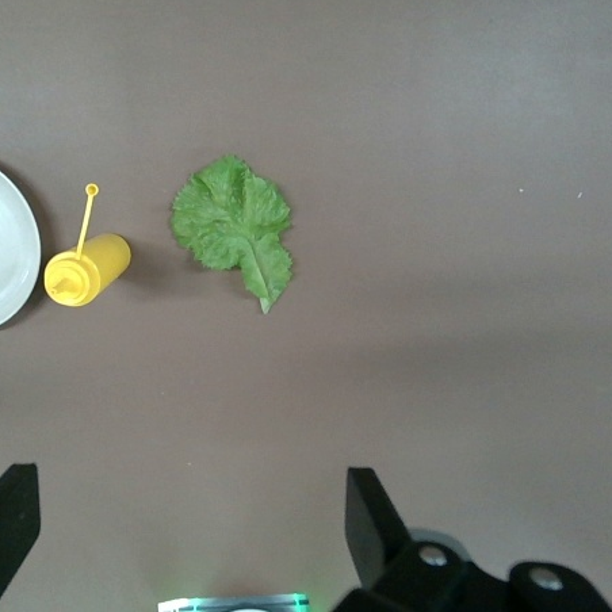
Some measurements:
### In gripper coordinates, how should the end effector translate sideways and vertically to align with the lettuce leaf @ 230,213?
To line the gripper up with the lettuce leaf @ 230,213 in its own frame, it should move 0.013 m right and 0.094 m up.

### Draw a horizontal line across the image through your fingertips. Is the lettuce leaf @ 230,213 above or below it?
In the image, the lettuce leaf @ 230,213 is above the fingertips.

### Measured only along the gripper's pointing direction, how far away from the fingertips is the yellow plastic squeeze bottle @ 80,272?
I'd say 0.271 m.

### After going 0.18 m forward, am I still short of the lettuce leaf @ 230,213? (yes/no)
yes

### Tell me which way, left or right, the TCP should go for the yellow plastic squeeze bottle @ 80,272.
I'm going with left.

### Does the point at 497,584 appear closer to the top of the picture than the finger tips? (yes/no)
No.

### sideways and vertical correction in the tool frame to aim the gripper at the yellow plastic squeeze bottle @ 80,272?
The alignment correction needed for the yellow plastic squeeze bottle @ 80,272 in the tool frame is 0.110 m left and 0.042 m up.

